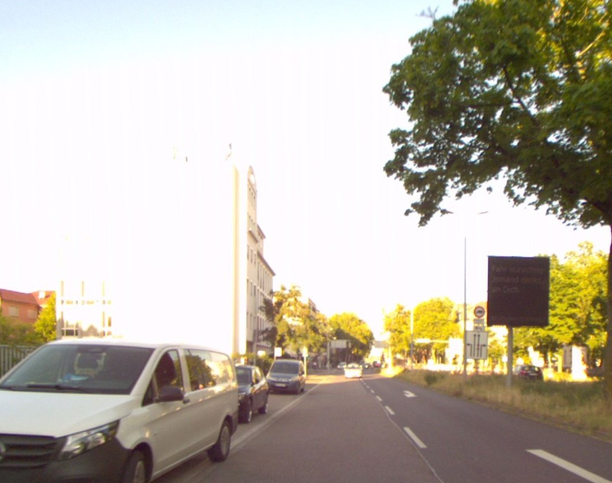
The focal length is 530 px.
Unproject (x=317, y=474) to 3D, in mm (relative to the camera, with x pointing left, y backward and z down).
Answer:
(-180, -7429, 3462)

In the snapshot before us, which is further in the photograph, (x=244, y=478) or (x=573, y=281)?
(x=573, y=281)

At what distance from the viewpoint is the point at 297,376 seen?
26700 millimetres

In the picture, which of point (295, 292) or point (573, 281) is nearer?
point (573, 281)

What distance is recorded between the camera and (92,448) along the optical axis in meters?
4.71

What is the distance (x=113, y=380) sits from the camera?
676 cm

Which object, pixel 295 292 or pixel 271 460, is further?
pixel 295 292

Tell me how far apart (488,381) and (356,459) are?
15341mm

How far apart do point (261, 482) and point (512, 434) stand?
6286mm

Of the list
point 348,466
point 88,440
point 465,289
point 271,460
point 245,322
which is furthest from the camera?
point 245,322

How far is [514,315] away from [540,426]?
8.50 m

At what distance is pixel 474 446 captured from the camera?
931 centimetres

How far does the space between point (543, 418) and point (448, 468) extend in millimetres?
6427

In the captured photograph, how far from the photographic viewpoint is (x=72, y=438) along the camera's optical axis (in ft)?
15.5

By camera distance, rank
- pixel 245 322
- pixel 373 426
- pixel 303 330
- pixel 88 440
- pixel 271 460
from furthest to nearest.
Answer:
pixel 303 330 → pixel 245 322 → pixel 373 426 → pixel 271 460 → pixel 88 440

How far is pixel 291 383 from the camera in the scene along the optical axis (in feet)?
85.5

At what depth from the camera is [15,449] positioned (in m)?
4.57

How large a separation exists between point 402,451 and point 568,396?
7409 mm

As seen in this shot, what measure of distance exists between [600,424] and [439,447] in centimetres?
345

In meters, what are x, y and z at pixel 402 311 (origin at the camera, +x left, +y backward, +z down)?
(-13.05, -70.01, 9.21)

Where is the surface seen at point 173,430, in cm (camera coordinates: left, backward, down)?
(158, -614, 224)

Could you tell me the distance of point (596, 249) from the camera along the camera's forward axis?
73.0 metres

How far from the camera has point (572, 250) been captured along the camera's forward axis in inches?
2927
